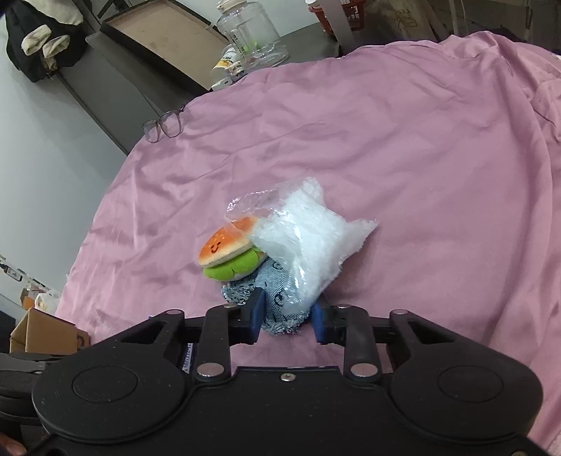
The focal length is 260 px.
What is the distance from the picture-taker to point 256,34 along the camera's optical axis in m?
0.48

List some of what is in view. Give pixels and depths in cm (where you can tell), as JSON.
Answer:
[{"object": "cardboard box", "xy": [42, 332]}, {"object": "brown board", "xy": [165, 38], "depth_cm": 56.5}, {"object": "clear jar", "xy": [249, 35]}, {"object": "hamburger", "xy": [229, 249], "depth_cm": 15.3}, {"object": "bag", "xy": [308, 242], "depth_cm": 13.7}]

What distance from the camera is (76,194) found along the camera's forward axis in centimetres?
108.3

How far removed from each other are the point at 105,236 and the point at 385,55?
1.680 feet

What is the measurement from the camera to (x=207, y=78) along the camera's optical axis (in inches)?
24.41

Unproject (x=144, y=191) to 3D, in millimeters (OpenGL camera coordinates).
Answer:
(-224, 63, -363)

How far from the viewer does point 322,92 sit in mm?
294

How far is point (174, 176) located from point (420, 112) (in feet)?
1.05

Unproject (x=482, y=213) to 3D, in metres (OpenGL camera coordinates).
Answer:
(0.131, 0.012, -0.141)

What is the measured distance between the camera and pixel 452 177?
0.541 ft

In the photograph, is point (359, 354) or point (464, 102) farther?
point (464, 102)

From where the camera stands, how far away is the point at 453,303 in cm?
12.0

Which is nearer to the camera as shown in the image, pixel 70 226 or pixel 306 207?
pixel 306 207

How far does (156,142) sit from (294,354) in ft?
1.55

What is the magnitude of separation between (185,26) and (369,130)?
83.9 cm

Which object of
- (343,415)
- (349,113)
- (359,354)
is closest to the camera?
(343,415)

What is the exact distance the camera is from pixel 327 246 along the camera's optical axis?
5.23 inches

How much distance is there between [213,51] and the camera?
0.68 metres
